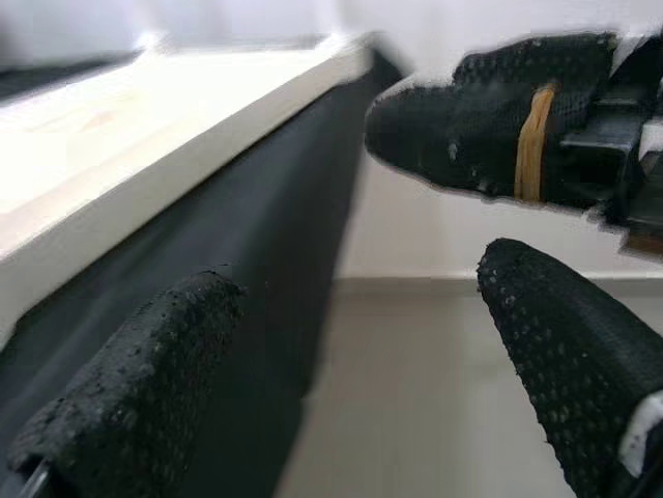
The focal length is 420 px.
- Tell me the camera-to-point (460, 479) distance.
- Looks like 77.4 cm.
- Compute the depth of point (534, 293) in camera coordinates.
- The depth is 8.0 cm.
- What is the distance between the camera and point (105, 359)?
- Estimated at 6.4 cm.
